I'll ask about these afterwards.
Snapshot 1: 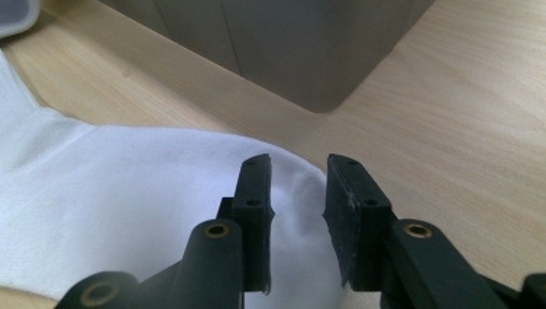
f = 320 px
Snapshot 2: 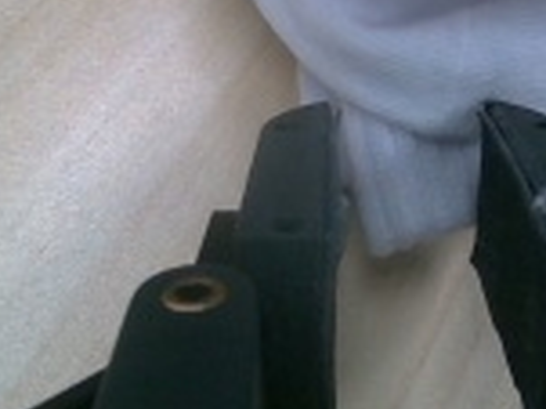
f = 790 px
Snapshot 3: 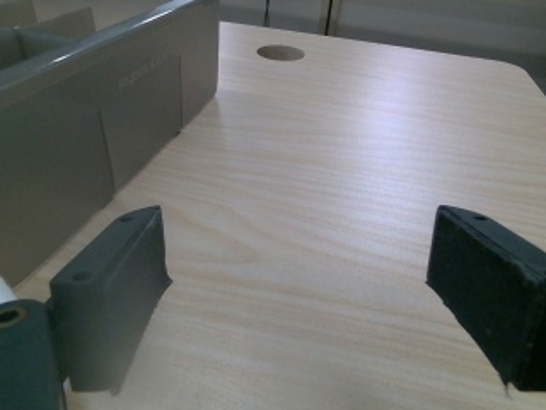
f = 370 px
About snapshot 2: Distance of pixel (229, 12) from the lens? about 12.4cm
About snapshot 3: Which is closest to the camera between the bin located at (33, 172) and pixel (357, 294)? the bin located at (33, 172)
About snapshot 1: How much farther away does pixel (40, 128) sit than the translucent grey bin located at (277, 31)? about 4.3cm
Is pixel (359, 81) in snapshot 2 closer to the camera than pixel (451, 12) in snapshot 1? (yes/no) yes
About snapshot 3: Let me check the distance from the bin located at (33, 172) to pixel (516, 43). about 164.2cm
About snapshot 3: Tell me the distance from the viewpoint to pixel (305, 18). about 146.2cm
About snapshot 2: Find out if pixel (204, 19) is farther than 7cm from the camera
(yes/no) yes
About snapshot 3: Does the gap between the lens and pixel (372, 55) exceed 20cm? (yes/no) yes
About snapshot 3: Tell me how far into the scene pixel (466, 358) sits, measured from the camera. about 13.6cm
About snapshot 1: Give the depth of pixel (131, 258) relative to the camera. about 12.2cm
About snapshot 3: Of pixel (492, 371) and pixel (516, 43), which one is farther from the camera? pixel (516, 43)
